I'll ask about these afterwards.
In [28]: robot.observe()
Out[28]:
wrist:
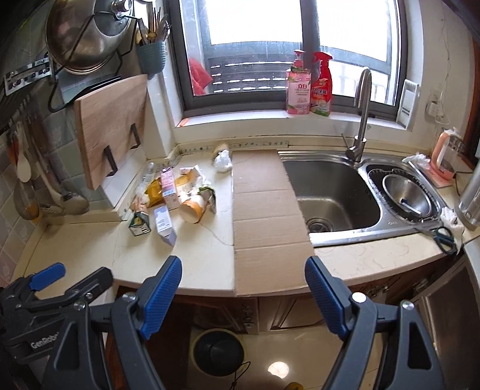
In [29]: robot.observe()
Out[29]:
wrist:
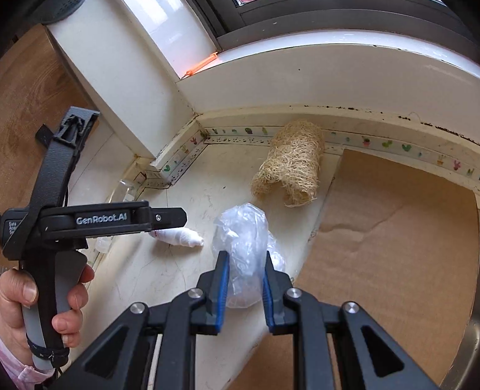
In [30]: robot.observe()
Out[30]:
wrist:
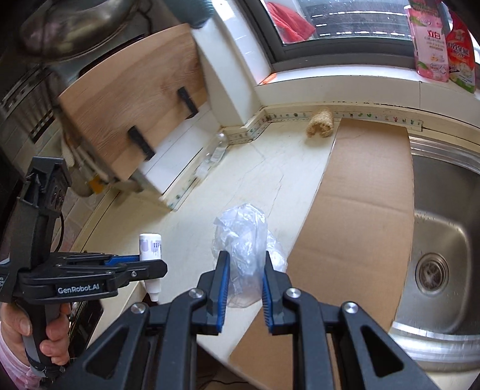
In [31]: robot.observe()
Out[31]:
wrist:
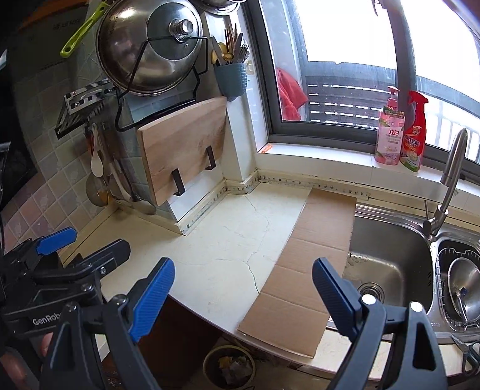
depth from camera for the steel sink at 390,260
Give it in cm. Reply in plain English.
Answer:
Measured from the camera, the steel sink at 390,260 is 50.3 cm away.
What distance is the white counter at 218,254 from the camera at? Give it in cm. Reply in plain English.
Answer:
The picture puts the white counter at 218,254 at a depth of 50.0 cm.
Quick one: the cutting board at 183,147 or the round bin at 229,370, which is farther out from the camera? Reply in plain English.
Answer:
Ranking the round bin at 229,370 and the cutting board at 183,147 by depth, the farther comes out as the round bin.
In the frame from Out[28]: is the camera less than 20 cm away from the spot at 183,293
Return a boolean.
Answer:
false
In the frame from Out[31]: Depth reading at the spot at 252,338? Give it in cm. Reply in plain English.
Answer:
The depth at the spot at 252,338 is 29.5 cm.
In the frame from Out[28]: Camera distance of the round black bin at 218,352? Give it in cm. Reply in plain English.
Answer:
Seen from the camera, the round black bin at 218,352 lies at a depth of 73.1 cm.
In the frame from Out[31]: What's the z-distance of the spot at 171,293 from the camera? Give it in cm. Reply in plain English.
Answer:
The picture puts the spot at 171,293 at a depth of 41.5 cm.
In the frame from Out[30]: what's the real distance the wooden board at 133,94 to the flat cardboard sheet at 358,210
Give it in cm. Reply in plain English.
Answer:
The direct distance between the wooden board at 133,94 and the flat cardboard sheet at 358,210 works out to 42.0 cm.
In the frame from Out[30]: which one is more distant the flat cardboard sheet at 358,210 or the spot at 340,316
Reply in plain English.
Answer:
Out of the flat cardboard sheet at 358,210 and the spot at 340,316, the one further from the camera is the flat cardboard sheet at 358,210.
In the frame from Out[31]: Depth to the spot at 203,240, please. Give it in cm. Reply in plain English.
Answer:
Judging by eye, the spot at 203,240 is 55.5 cm from the camera.
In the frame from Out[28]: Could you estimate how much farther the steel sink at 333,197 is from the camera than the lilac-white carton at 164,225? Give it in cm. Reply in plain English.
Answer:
Measured from the camera, the steel sink at 333,197 sits behind the lilac-white carton at 164,225 by 31.0 cm.
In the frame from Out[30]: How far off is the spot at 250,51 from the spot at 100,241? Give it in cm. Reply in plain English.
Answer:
The straight-line distance between the spot at 100,241 and the spot at 250,51 is 80.3 cm.
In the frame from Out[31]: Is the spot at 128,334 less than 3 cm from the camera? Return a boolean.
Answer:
false
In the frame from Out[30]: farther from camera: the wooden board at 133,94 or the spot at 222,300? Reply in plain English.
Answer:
Between the wooden board at 133,94 and the spot at 222,300, the more distant from the lens is the wooden board at 133,94.
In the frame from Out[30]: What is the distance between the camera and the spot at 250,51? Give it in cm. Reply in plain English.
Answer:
The spot at 250,51 lies at roughly 43.5 cm from the camera.
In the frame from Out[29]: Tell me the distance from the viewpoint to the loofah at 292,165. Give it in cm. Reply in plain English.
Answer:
The estimated depth of the loofah at 292,165 from the camera is 14.0 cm.
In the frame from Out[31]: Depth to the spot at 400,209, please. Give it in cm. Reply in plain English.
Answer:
In camera coordinates, the spot at 400,209 has a depth of 47.7 cm.
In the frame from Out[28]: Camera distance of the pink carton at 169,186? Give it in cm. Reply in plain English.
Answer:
From the lens, the pink carton at 169,186 is about 49.1 cm away.
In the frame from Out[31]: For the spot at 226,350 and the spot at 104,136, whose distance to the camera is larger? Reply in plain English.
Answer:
Of the spot at 226,350 and the spot at 104,136, the one farther from the camera is the spot at 226,350.
